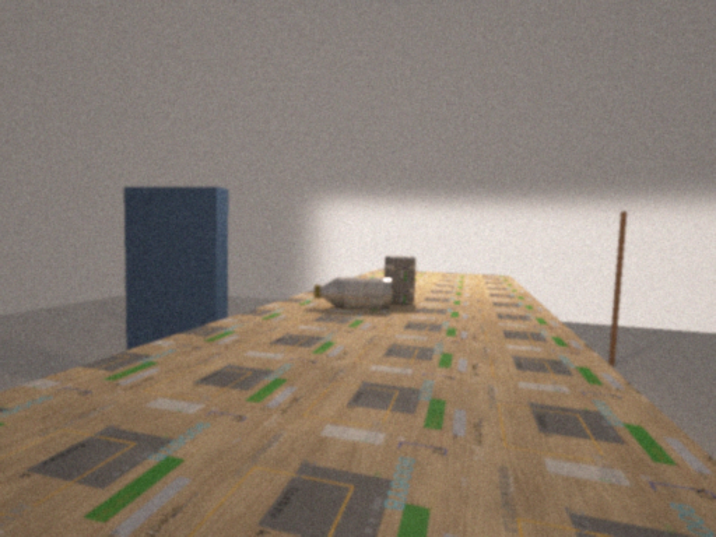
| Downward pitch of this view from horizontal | 5 deg |
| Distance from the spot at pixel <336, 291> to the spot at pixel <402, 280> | 17 cm |
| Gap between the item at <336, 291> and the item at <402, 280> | 3 cm |
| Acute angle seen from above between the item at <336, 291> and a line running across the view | 0 deg |
